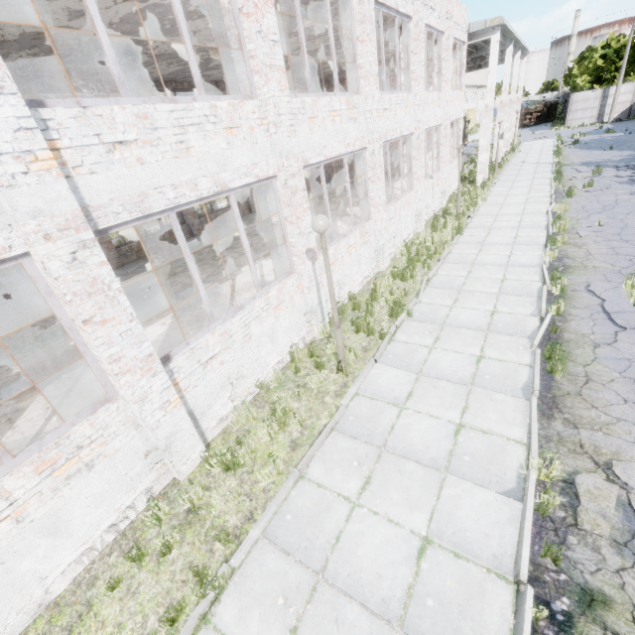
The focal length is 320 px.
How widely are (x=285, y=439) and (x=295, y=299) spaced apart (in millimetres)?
3263

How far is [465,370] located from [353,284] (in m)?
4.64

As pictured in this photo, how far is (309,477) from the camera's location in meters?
5.07

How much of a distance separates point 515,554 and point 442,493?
993 mm

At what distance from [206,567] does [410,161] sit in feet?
47.8

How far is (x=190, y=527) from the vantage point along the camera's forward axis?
15.5 ft

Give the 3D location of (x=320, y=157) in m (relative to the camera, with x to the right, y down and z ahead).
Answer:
(0.08, -3.91, 7.74)

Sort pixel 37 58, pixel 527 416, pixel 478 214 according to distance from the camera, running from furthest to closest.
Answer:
pixel 478 214, pixel 37 58, pixel 527 416

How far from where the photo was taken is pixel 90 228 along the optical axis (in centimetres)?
378

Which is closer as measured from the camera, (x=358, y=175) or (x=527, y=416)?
(x=527, y=416)

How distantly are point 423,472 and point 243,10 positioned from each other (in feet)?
26.5

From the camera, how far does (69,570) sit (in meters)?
4.31

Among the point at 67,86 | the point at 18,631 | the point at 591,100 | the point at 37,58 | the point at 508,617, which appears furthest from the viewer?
the point at 591,100

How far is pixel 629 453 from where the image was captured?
4.55 m

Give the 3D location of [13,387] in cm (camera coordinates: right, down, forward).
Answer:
(-639, 147, 667)

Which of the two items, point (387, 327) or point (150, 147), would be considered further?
point (387, 327)

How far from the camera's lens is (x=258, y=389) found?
23.1ft

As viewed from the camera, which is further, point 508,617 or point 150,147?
point 150,147

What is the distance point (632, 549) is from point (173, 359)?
6488 mm

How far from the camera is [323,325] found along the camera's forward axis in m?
8.61

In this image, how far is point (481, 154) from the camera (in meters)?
20.0

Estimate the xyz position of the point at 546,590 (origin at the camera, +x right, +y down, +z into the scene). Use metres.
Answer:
(2.49, 2.98, 3.46)

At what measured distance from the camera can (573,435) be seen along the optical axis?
4938 mm
